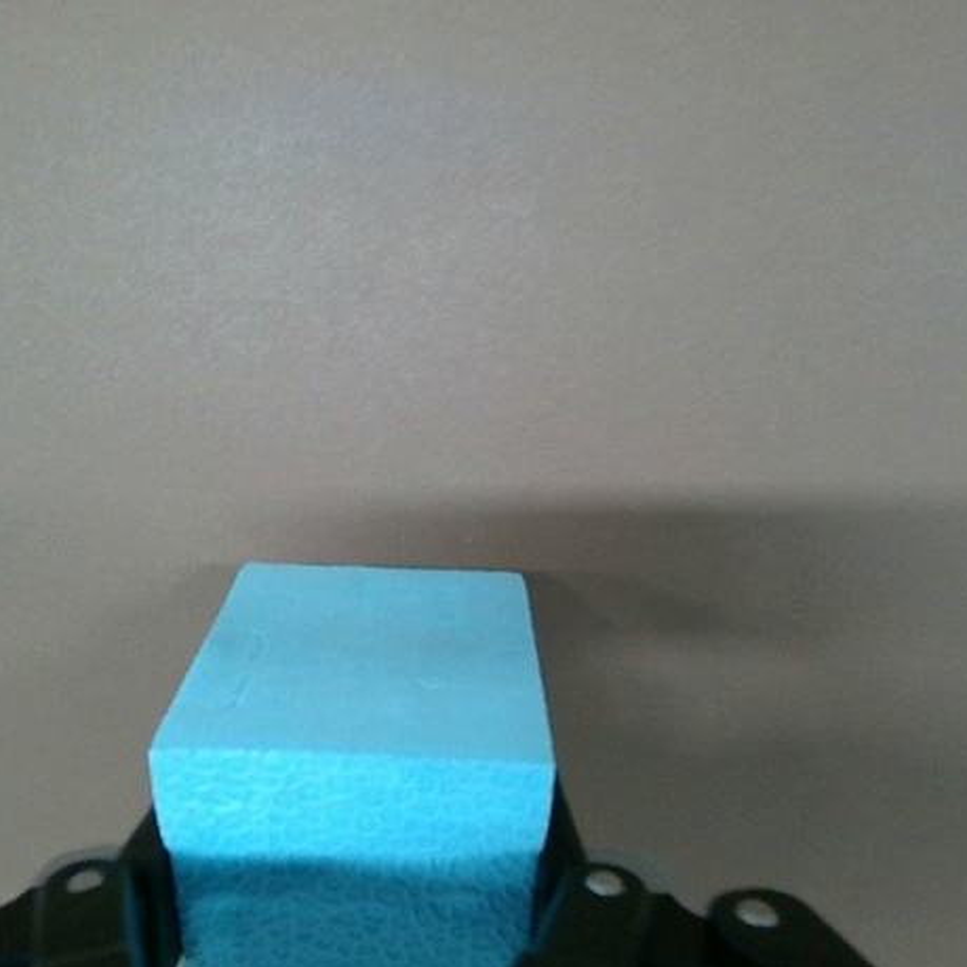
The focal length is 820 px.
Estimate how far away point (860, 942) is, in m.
0.196
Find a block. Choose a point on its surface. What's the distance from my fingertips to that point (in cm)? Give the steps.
Where the fingertips would meet: pixel (372, 805), depth ≈ 16.4 cm
Block: pixel (352, 770), depth ≈ 11.5 cm
Ahead = object depth − fingertip depth = 11.5 − 16.4 = -4.9 cm
Right of the fingertips ≈ 0.0 cm
Down from the fingertips ≈ -2.3 cm
Distance = √(ahead² + right² + down²) = √((-4.9)² + 0.0² + (-2.3)²) = 5.4 cm
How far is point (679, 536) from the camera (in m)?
0.188
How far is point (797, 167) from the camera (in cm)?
17.5
